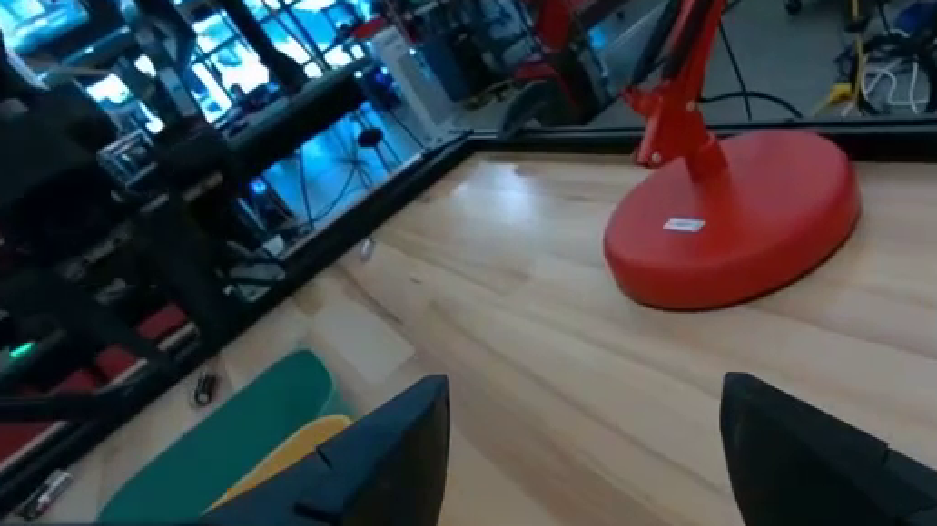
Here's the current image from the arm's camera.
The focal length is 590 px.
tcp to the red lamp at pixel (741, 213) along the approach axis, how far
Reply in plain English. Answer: Along where the gripper points, the separation between its tips and the red lamp at pixel (741, 213) is 0.220 m.
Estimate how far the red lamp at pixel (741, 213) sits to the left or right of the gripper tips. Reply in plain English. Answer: Seen from the wrist camera, the red lamp at pixel (741, 213) is offset from the fingertips by 0.108 m right.
